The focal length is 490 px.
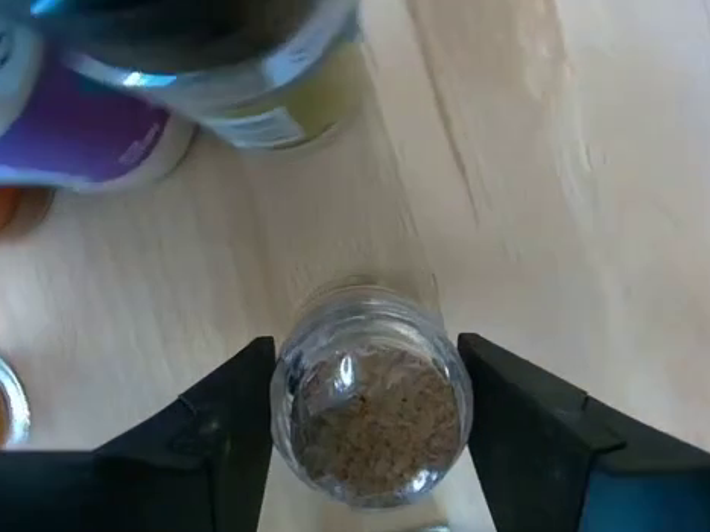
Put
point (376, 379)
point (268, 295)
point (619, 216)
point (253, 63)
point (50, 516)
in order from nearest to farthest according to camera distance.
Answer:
point (50, 516) → point (253, 63) → point (376, 379) → point (268, 295) → point (619, 216)

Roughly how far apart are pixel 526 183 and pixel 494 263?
0.030 m

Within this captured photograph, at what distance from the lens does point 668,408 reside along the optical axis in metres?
0.185

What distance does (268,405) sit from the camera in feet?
0.238

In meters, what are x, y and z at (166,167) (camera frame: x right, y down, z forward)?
(-0.050, -0.026, 0.128)

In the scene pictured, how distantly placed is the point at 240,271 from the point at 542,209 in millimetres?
109

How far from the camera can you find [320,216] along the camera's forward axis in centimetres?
13.7

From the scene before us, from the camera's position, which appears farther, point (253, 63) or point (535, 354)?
point (535, 354)

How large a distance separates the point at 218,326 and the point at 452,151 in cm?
10.1

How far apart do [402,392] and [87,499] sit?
0.057m

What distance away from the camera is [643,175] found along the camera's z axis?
176mm

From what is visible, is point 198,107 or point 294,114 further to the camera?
point 294,114

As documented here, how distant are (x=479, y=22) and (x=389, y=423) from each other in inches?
5.79

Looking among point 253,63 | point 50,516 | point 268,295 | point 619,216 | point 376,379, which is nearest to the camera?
point 50,516

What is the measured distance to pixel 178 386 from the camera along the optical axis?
0.472ft

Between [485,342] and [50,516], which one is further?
[485,342]

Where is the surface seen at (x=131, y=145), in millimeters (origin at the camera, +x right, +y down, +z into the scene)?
(-49, -26, 104)

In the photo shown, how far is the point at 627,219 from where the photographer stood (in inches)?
7.01

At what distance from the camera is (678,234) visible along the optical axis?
178 millimetres

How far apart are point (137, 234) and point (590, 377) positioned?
164 mm

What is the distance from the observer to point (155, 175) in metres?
0.128

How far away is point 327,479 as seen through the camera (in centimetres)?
8.3

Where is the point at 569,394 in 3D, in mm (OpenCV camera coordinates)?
(33, 20, 76)
